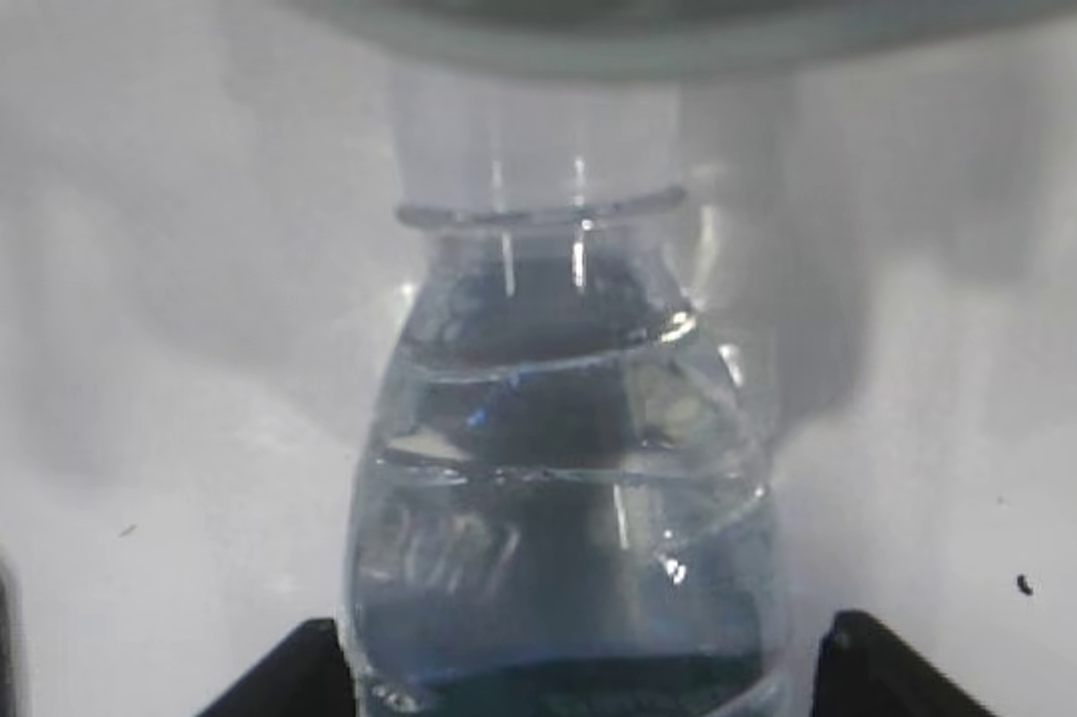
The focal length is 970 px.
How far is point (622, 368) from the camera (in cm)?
14.7
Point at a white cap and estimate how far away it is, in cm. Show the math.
Location: (487, 143)
Endpoints: (396, 139), (676, 139)
Apparent size = 676 - 396 = 280 px
Actual size ≈ 4.0 cm
Depth = focal length × actual size / apparent size = 970 × 4.0 / 280 = 13.9 cm
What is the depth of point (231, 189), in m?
0.148
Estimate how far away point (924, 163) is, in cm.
13.2
